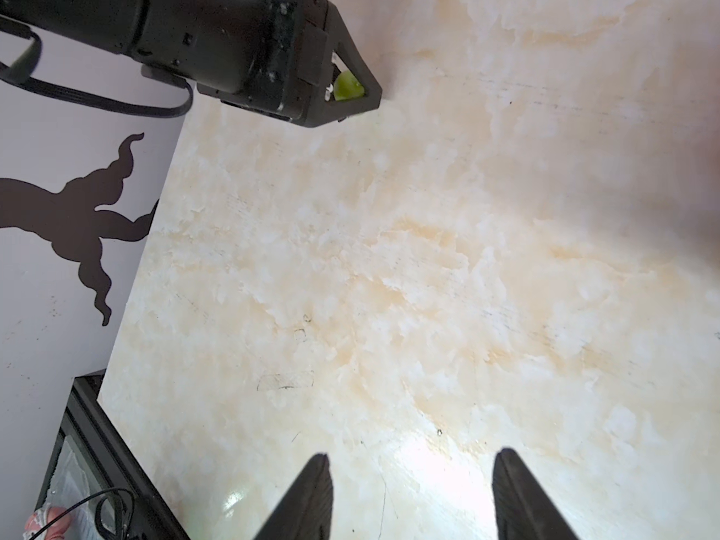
Would the green fruit at pixel (347, 86) be to the left of the fingers in this picture? Write 1 for yes and 0 for no. 1
would the gripper's fingertips end up beyond the green fruit at pixel (347, 86) after going 0.4 m forward? Write 1 for yes and 0 for no. 1
